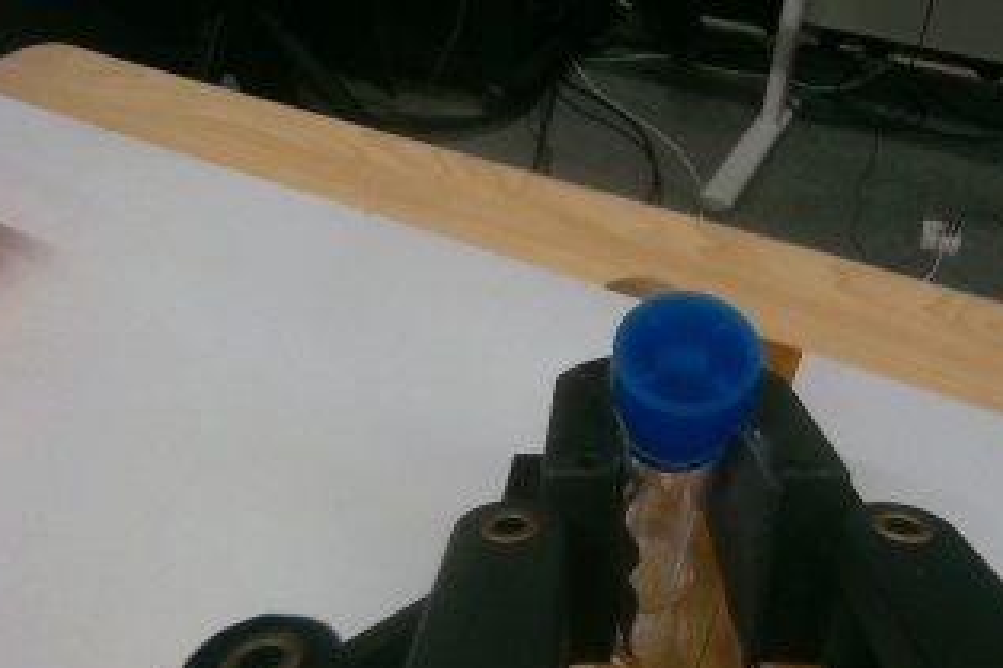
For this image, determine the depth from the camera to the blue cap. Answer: The distance from the camera to the blue cap is 8.4 cm.
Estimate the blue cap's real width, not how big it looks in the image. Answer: The real width of the blue cap is roughly 1.6 cm.
